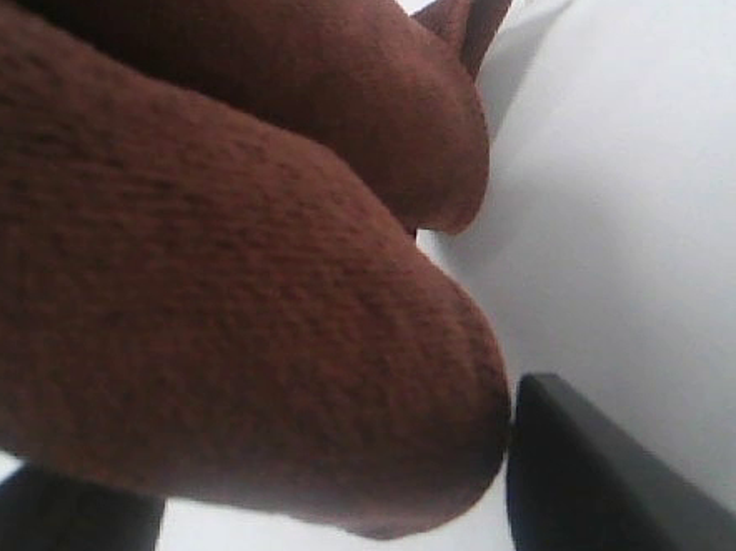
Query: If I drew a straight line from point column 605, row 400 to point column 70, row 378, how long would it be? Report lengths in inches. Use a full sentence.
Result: In the real scene, point column 605, row 400 and point column 70, row 378 are separated by 3.7 inches, point to point.
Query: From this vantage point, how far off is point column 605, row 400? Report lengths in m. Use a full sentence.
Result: In this image, the depth of point column 605, row 400 is roughly 0.138 metres.
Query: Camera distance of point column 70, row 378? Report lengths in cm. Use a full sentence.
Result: The z-distance from the camera to point column 70, row 378 is 6.8 centimetres.
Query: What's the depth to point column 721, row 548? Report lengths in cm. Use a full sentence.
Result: The depth of point column 721, row 548 is 7.9 centimetres.
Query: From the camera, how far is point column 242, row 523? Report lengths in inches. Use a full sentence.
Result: Measured from the camera, point column 242, row 523 is 6.5 inches away.
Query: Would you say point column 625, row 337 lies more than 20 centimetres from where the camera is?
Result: No
